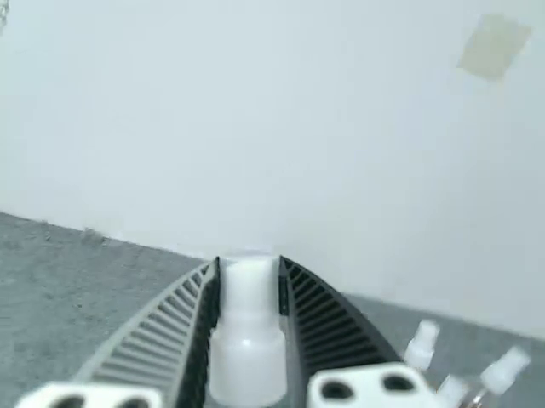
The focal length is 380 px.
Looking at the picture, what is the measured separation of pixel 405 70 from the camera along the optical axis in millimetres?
423

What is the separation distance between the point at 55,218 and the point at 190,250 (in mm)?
190

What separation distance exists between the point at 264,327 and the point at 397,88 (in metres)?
0.380

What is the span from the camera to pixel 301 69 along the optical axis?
42.9cm

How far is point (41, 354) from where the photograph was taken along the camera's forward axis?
37.2cm

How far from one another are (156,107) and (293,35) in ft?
0.589

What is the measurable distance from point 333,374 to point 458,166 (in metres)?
0.466

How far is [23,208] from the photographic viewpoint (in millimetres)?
533

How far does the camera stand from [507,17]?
15.45 inches

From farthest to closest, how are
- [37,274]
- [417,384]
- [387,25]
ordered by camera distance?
[37,274] > [387,25] > [417,384]

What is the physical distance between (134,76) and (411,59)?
0.309 meters

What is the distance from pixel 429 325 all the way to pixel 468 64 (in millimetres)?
280

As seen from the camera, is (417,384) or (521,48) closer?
(417,384)

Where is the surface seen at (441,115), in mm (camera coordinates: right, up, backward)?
(197, 106, -447)

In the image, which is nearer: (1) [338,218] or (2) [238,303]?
(2) [238,303]

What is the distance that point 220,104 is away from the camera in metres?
0.453

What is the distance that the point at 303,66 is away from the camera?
427 millimetres

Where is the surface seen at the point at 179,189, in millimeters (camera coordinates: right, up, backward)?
(-124, 23, -514)

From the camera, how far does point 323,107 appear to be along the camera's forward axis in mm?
449

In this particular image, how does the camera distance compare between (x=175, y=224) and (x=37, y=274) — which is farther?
(x=175, y=224)

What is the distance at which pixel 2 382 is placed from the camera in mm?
340

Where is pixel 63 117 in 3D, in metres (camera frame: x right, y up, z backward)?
(-0.254, 0.108, -0.470)

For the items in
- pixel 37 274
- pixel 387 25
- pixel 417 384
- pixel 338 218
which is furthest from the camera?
pixel 338 218
